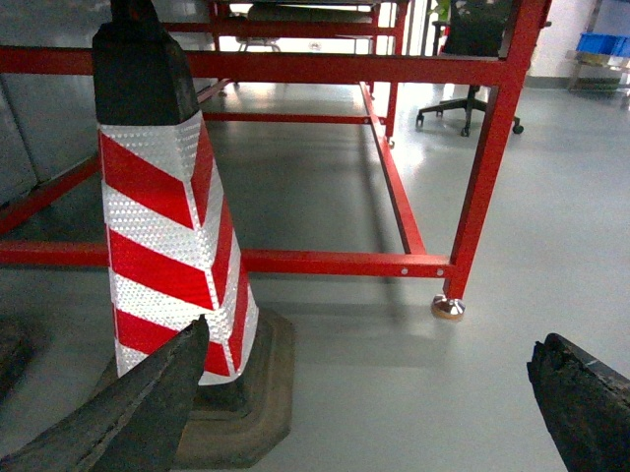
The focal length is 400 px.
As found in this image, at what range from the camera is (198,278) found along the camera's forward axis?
22.14 inches

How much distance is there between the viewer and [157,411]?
0.077 metres

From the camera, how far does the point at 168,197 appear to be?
511mm

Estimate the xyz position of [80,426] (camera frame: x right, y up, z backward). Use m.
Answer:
(-0.040, -0.031, -0.066)

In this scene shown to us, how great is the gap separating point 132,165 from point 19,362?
1.832 ft

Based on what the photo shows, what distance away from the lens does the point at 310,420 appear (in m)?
0.711

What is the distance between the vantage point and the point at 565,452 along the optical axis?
93 millimetres

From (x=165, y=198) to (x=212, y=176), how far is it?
9.5 cm

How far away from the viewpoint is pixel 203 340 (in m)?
0.109

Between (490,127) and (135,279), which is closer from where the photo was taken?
(135,279)

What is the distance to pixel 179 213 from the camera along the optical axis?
1.706ft

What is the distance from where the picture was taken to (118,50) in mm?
450

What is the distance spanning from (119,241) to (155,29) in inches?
10.70

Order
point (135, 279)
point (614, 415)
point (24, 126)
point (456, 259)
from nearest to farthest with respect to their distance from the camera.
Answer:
point (614, 415), point (135, 279), point (456, 259), point (24, 126)

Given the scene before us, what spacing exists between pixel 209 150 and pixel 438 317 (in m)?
0.660

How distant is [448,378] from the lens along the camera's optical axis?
2.633ft

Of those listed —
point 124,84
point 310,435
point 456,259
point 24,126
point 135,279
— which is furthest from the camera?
point 24,126

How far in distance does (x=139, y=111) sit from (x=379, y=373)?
638 millimetres

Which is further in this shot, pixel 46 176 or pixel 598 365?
pixel 46 176

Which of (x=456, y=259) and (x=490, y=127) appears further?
(x=456, y=259)

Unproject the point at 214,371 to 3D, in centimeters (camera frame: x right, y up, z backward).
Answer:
(-17.4, -20.5, -63.3)

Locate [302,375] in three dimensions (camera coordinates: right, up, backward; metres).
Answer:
(-0.039, -0.266, -0.797)
